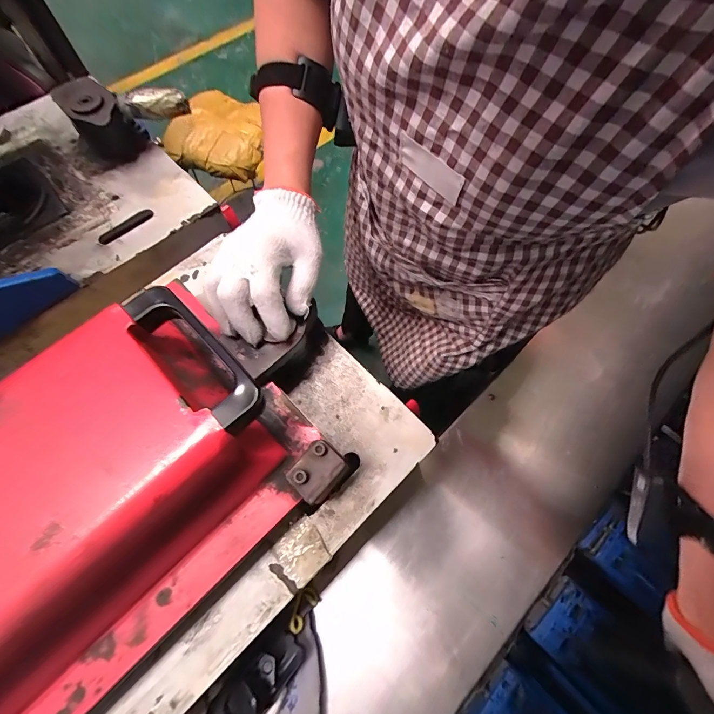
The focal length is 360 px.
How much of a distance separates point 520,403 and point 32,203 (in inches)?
31.65

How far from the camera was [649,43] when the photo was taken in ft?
0.504

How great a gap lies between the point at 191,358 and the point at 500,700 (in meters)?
0.564

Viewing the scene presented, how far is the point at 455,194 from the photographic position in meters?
0.262

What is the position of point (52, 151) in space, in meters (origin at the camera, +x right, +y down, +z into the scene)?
(-0.481, -0.324, 0.569)

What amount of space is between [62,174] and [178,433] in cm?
48.0

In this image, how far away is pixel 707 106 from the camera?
0.154 meters

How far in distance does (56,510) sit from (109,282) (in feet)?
0.957

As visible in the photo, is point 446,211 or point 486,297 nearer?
point 446,211

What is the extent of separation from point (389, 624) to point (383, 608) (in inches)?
0.76

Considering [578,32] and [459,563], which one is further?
[459,563]

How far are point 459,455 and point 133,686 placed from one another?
44.6 cm

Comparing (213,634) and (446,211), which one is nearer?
(446,211)

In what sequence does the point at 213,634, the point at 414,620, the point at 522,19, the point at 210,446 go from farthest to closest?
the point at 414,620 → the point at 213,634 → the point at 210,446 → the point at 522,19

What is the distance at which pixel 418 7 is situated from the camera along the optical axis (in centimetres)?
20.4

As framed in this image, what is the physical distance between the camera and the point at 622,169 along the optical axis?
0.616ft

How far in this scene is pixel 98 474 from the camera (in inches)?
13.61

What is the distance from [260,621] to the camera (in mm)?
338

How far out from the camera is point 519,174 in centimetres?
21.8

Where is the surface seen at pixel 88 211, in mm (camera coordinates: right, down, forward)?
(-391, -211, 525)

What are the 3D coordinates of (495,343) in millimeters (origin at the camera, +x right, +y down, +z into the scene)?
(191, -19, 496)

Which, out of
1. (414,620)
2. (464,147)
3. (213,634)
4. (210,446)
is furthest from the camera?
(414,620)

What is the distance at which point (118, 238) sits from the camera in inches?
20.06
